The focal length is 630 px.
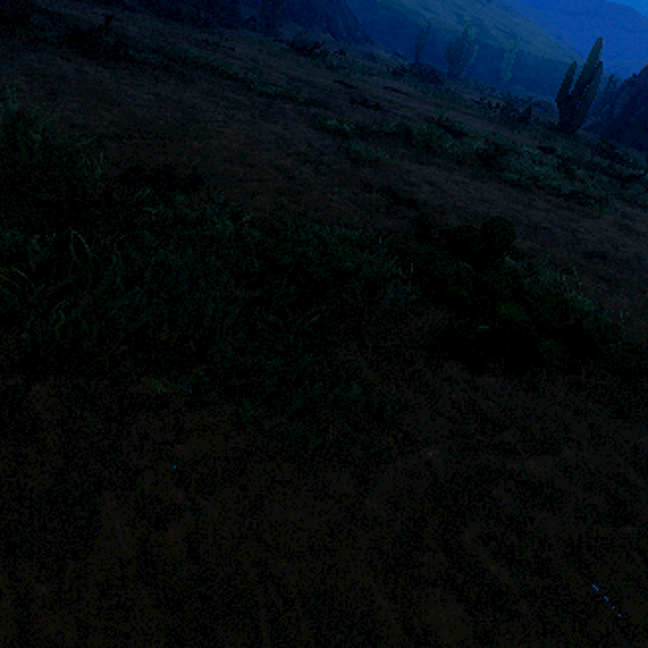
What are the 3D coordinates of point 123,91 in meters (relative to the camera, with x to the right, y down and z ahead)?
(-2.13, -2.47, 6.52)

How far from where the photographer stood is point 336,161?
6.33 meters

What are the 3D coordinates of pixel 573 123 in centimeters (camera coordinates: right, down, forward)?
(730, -582, 1733)

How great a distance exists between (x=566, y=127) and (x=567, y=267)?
14.6 metres

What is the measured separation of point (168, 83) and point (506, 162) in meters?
5.03

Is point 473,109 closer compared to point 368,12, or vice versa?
point 473,109

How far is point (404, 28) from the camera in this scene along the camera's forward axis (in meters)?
58.9

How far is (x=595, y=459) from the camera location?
2616mm

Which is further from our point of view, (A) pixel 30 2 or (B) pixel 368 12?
(B) pixel 368 12

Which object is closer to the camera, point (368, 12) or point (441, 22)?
point (368, 12)

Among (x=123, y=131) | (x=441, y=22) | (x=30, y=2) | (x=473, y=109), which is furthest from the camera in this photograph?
(x=441, y=22)

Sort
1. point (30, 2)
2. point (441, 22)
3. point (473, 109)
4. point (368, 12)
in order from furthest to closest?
point (441, 22)
point (368, 12)
point (473, 109)
point (30, 2)

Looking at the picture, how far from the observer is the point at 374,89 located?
47.6 feet

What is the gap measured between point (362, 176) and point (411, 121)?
6.02m

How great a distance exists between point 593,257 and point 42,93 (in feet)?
17.0

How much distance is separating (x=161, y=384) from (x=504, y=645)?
1.28 metres

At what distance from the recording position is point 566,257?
5.39m

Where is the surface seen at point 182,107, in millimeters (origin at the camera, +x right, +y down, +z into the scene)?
(-1514, -2316, 6571)

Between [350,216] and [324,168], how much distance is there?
135cm

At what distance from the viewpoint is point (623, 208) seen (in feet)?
29.6

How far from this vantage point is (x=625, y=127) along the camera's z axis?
2522 centimetres

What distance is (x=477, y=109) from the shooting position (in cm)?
1772

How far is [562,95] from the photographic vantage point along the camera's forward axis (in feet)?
56.4
